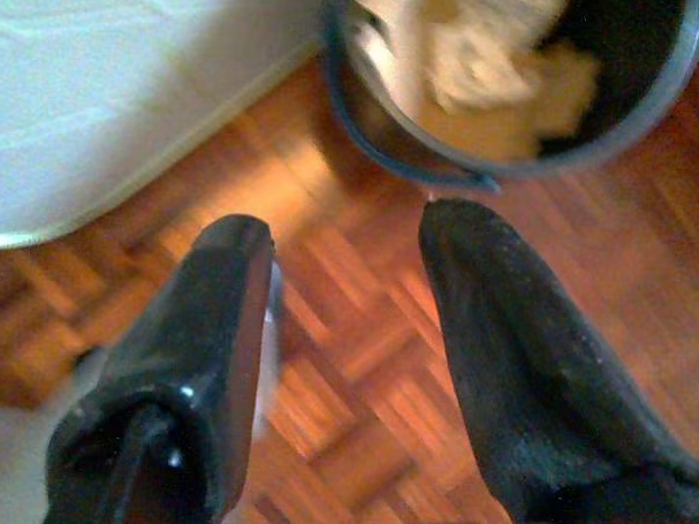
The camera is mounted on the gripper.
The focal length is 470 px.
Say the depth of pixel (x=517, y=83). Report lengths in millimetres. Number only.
461
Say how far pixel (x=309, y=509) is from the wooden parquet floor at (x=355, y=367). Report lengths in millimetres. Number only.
227
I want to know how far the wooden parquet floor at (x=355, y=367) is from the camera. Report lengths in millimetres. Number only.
684
